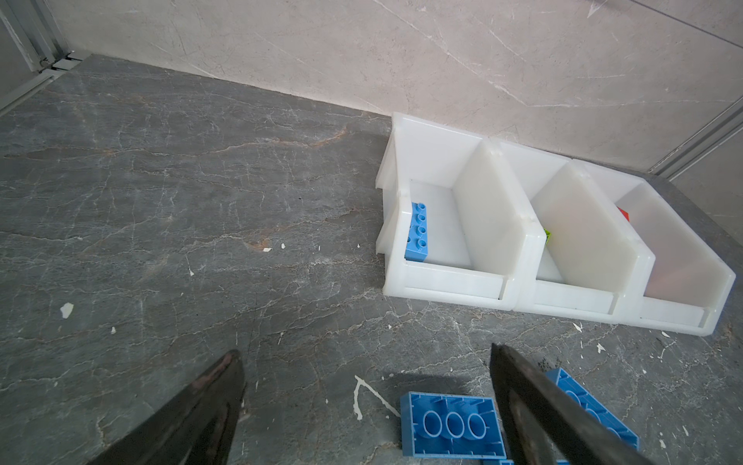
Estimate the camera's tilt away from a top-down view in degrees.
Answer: 40 deg
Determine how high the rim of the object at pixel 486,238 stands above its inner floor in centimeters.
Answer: 7.5 centimeters
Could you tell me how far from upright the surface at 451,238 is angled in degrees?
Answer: 90 deg
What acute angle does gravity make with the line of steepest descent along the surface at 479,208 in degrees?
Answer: 1 deg
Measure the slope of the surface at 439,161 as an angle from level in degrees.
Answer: 90 deg
